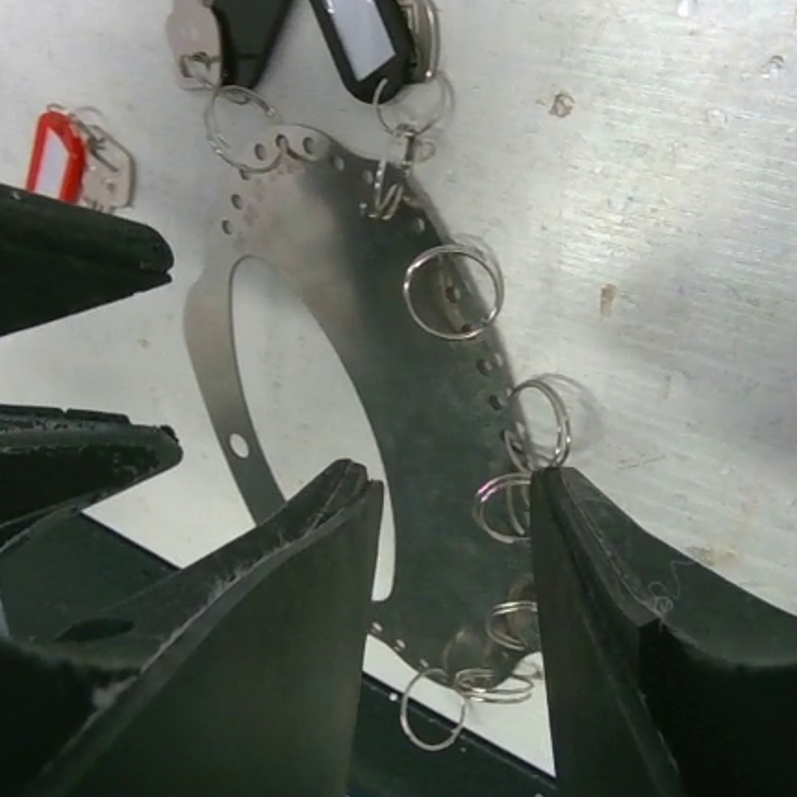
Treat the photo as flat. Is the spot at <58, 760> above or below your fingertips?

below

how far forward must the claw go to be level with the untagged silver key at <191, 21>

12.6cm

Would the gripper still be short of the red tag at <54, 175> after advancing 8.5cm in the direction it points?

yes

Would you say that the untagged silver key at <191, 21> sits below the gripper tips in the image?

no

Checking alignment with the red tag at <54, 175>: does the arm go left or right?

left

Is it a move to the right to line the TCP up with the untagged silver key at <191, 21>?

no

